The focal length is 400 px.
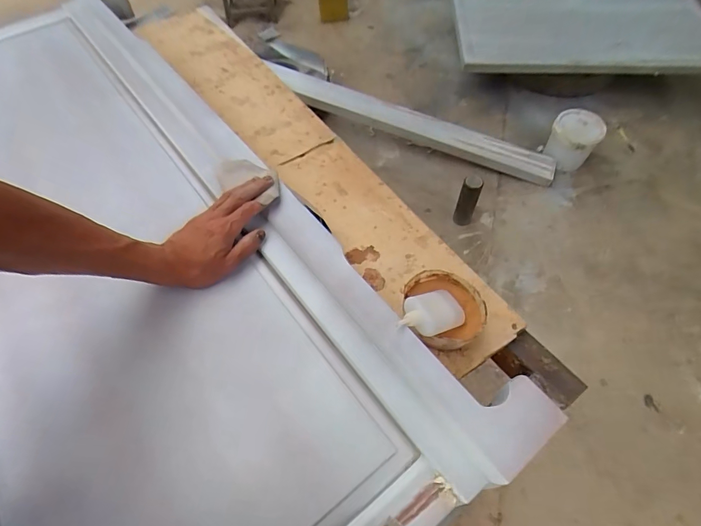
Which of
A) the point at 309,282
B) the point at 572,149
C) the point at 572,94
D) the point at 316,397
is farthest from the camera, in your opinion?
the point at 572,94

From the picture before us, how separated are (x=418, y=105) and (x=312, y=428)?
181.7 centimetres

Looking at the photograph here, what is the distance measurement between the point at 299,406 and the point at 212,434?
0.096 meters

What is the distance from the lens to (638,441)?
3.556 feet

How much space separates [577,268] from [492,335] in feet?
3.457

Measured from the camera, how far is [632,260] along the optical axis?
1358 millimetres

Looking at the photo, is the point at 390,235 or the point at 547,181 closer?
the point at 390,235

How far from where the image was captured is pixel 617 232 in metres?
1.408

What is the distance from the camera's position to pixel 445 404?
15.57 inches

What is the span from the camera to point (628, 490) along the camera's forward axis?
1.027 metres

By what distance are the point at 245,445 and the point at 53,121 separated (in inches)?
26.70

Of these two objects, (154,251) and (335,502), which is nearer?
(335,502)

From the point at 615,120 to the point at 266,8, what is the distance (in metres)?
1.966

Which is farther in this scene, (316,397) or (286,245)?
(286,245)

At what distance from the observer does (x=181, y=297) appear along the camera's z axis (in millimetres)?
486

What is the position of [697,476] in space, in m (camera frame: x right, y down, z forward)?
(0.903, 0.557, 1.038)

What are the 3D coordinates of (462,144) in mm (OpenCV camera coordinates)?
(431, -456, 1532)

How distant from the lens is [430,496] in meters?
0.362

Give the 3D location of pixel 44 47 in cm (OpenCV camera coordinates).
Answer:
(-54.8, -38.6, 71.3)

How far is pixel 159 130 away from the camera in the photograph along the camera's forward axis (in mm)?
658

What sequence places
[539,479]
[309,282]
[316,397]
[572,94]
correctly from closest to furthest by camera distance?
1. [316,397]
2. [309,282]
3. [539,479]
4. [572,94]

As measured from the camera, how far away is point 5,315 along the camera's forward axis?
0.466 m

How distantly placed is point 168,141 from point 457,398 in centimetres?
57.5
